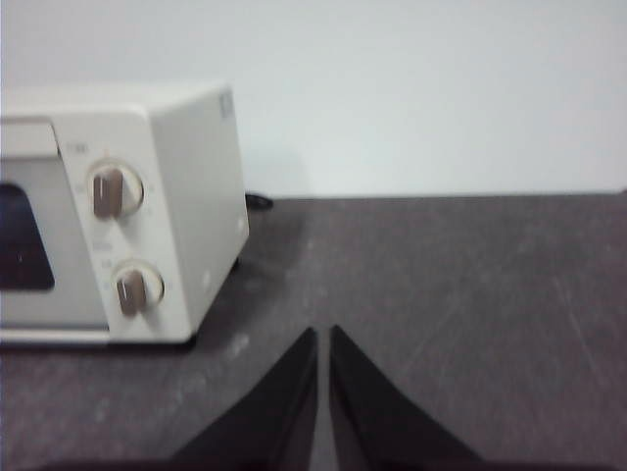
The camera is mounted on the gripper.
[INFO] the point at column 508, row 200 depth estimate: 699 mm
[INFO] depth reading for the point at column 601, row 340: 372 mm
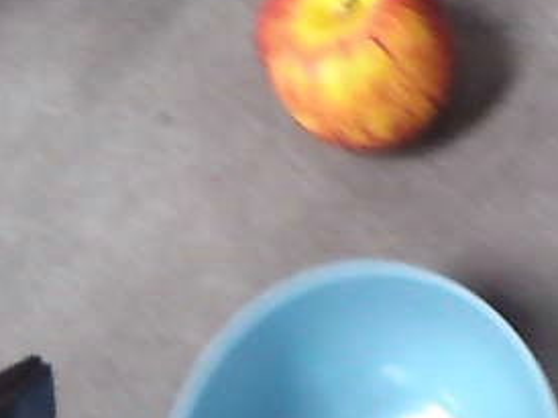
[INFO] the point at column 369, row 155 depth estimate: 369 mm
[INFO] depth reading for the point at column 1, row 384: 118 mm
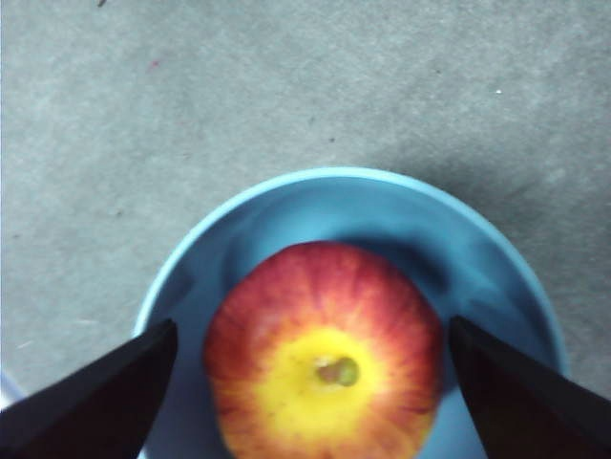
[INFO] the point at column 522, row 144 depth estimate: 172 mm
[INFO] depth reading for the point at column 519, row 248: 168 mm
